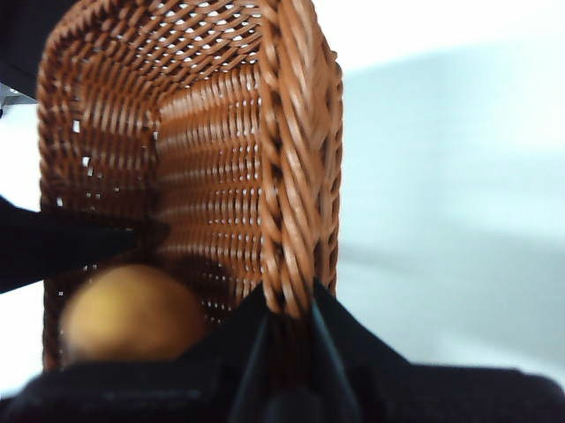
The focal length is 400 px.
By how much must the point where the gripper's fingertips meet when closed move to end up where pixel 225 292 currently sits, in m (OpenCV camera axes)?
(-0.034, 0.012, 0.080)

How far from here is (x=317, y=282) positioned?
123 mm

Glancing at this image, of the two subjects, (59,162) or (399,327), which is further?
(399,327)

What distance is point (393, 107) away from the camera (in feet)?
1.017

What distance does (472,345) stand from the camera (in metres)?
0.234

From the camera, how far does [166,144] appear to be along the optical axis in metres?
0.245

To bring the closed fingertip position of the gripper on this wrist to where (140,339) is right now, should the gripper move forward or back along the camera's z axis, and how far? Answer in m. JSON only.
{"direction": "forward", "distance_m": 0.035}

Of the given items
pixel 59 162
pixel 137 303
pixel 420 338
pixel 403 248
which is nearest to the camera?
pixel 137 303

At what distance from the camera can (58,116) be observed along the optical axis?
22.2cm

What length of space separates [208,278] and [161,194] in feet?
0.220

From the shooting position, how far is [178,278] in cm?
22.6

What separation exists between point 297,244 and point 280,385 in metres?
0.039

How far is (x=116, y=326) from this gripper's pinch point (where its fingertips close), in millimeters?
80

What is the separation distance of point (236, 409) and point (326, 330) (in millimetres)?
31

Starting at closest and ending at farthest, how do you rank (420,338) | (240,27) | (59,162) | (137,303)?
(137,303)
(240,27)
(59,162)
(420,338)

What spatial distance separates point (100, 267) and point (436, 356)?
0.205m

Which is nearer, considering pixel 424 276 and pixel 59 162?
pixel 59 162

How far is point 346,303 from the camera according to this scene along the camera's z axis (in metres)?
0.281

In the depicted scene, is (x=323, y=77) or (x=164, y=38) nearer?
(x=323, y=77)

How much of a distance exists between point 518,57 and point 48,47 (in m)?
0.292

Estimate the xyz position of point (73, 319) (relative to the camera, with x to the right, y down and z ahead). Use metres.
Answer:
(-0.090, 0.046, 0.167)

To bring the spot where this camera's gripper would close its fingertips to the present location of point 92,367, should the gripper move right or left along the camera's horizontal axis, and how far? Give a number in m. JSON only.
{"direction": "left", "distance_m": 0.030}

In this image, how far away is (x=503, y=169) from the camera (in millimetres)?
254

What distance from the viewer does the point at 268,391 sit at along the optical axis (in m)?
0.109

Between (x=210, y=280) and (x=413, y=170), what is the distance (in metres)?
0.164

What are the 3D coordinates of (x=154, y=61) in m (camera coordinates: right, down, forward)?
(-0.074, -0.083, 0.221)

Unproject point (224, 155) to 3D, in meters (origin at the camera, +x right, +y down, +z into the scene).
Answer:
(-0.034, -0.029, 0.211)
